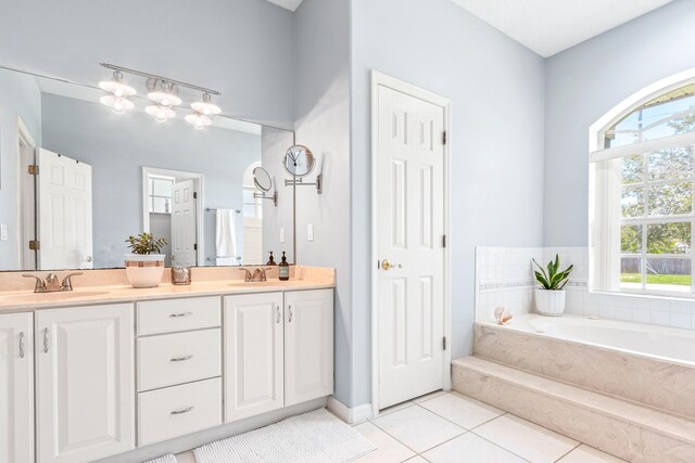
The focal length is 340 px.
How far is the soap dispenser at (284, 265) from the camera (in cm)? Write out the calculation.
Endpoints: (284, 251), (283, 280)
Real size ≈ 21.5 cm
Size in pixels = √((284 − 283)² + (280 − 251)²) = 29 px
Depth = focal length × real size / size in pixels = 340 × 21.5 / 29 = 252.1 cm
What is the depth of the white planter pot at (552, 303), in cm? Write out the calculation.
Endpoints: (534, 302), (565, 302)
Real size ≈ 28.3 cm
Size in pixels = 565 − 534 = 31 px
Depth = focal length × real size / size in pixels = 340 × 28.3 / 31 = 310.4 cm
